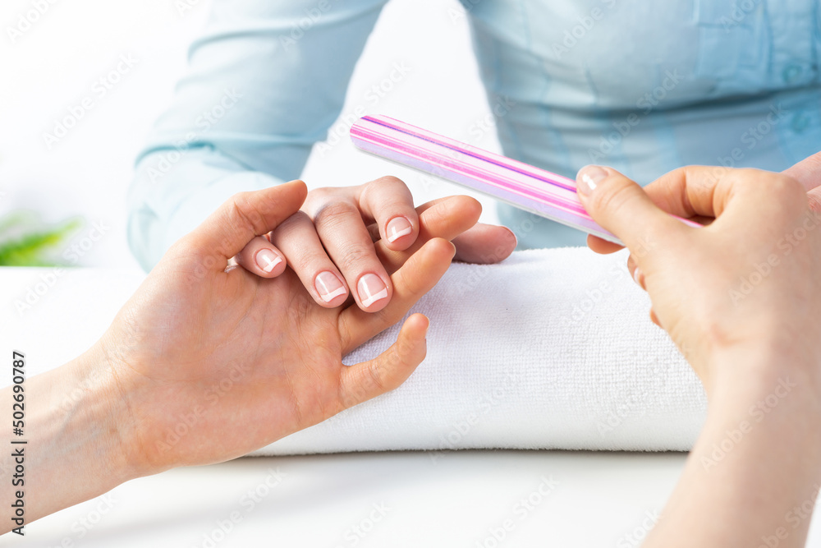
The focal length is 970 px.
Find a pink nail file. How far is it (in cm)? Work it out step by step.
Position in the image: (476, 170)
Opposite edges: (353, 126), (695, 224)
Size in the image = sqrt((695 - 353)^2 + (224 - 126)^2) = 356 px
Actual size ≈ 17.0 cm
Depth = focal length * actual size / size in the image = 970 * 17.0 / 356 = 46.3 cm
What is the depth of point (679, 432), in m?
0.51
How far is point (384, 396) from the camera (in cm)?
52.4
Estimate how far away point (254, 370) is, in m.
0.52
